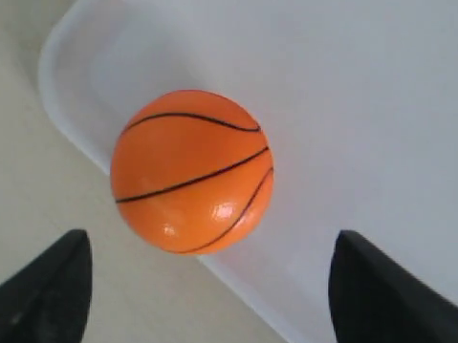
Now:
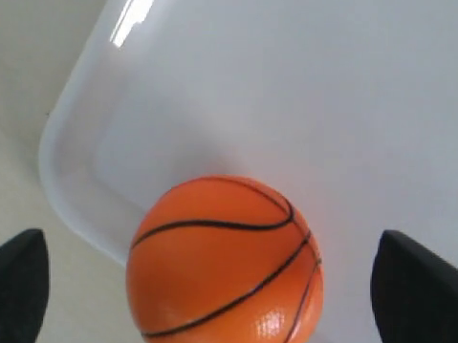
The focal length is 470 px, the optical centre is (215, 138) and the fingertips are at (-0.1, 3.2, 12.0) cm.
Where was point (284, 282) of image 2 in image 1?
[244, 172]
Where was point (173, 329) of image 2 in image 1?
[145, 194]
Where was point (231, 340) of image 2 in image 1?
[191, 210]
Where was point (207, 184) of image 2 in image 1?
[195, 93]
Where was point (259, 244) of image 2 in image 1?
[231, 138]
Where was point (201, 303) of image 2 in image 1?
[174, 175]
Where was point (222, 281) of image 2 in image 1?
[195, 161]
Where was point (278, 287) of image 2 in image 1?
[239, 175]
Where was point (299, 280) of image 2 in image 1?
[256, 175]
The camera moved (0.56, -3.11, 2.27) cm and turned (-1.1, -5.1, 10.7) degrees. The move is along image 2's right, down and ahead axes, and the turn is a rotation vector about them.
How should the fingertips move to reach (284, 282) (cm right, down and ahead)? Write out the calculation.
Same point in image 1: (244, 172)
Lens distortion: small
With the camera's turn undone = (244, 172) rotated by (1.1, 5.1, -10.7) degrees = (291, 153)
Shift in y = 153 − 282 = -129 px
Pixels from centre = 153 − 138 = 15 px
Depth = (focal length × move down − pixels from centre × move ahead) / shift = (470 × (-3.11) − 15 × 2.27) / (-129) = (-1461.7 − 34.05) / (-129) = -1495.75 / (-129) = 11.6 cm
Right of the camera = (x − centre x) × depth / focal length = (284 − 215) × 11.6 / 470 = 1.7 cm
Down from the camera = (y − centre y) × depth / focal length = (282 − 138) × 11.6 / 470 = 3.6 cm
From the fingertips = (right, down, depth) − fingertips = (1.7, 3.6, 11.6) − (-0.1, 3.2, 12.0) = (1.8, 0.4, -0.4) cm
Is that point where the fingertips would close? yes
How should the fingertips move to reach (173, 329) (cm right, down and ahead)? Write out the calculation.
Same point in image 1: (145, 194)
Lens distortion: small
With the camera's turn undone = (145, 194) rotated by (1.1, 5.1, -10.7) degrees = (198, 193)
Shift in y = 193 − 329 = -136 px
Pixels from centre = 193 − 138 = 55 px
Depth = (focal length × move down − pixels from centre × move ahead) / shift = (470 × (-3.11) − 55 × 2.27) / (-136) = (-1461.7 − 124.85) / (-136) = -1586.55 / (-136) = 11.7 cm
Right of the camera = (x − centre x) × depth / focal length = (173 − 215) × 11.7 / 470 = -1.0 cm
Down from the camera = (y − centre y) × depth / focal length = (329 − 138) × 11.7 / 470 = 4.8 cm
From the fingertips = (right, down, depth) − fingertips = (-1.0, 4.8, 11.7) − (-0.1, 3.2, 12.0) = (-0.9, 1.6, -0.3) cm
Is that point where the fingertips would close? maybe
